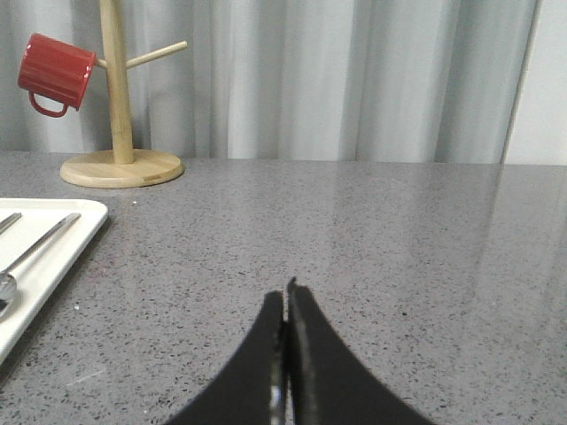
1. Tell me the distance from the viewpoint to the spot at [260, 127]. Report lengths in cm.
about 66.1 cm
2. Tell me the distance from the viewpoint to the spot at [384, 15]. Report lengths in cm.
about 62.1 cm
3. Tell me the distance from the viewpoint to the spot at [399, 315]. Report lengths in cm.
about 30.3 cm
